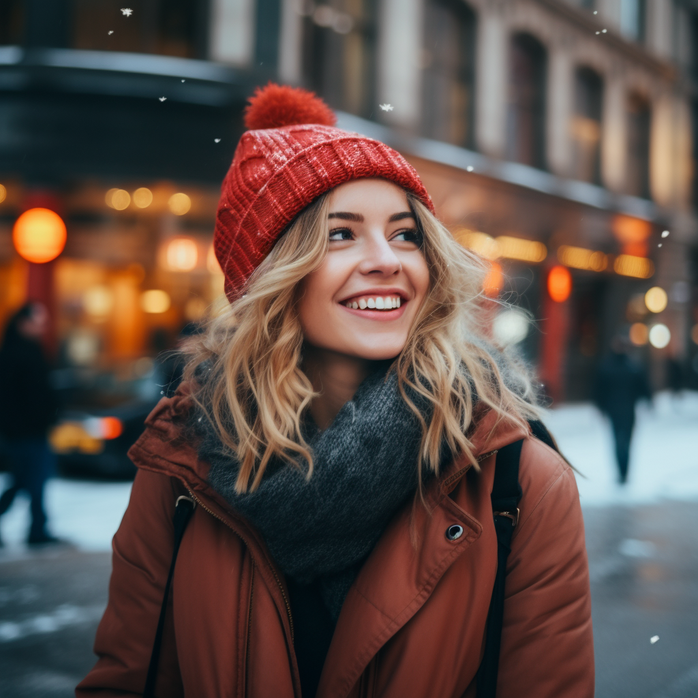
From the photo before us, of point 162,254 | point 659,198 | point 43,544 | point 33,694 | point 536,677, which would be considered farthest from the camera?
point 659,198

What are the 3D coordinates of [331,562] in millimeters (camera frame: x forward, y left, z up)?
(1692, 43, -530)

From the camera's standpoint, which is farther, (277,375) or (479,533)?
(277,375)

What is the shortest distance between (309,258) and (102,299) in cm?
1239

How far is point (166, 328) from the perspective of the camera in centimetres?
1331

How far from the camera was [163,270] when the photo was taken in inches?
506

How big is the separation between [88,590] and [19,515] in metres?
2.52

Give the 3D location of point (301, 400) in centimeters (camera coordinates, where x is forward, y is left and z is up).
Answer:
(193, 13, -15)

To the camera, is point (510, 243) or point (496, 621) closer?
point (496, 621)

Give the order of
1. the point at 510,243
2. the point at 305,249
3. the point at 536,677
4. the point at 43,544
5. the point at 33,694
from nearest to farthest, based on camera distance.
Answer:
1. the point at 536,677
2. the point at 305,249
3. the point at 33,694
4. the point at 43,544
5. the point at 510,243

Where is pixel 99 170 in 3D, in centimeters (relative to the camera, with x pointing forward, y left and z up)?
(1101, 404, 290)

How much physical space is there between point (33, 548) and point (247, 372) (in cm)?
504

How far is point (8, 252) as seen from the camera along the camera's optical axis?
1299cm

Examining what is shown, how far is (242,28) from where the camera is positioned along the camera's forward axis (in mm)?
11273

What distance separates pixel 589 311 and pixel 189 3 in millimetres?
14146

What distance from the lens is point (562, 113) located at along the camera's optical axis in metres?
18.1

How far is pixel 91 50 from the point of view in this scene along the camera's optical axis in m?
10.9

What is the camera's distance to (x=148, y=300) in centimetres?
1325

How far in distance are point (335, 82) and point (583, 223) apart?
351 inches

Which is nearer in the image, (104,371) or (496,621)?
(496,621)

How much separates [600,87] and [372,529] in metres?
20.3

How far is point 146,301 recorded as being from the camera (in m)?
13.3

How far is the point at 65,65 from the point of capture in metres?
10.7
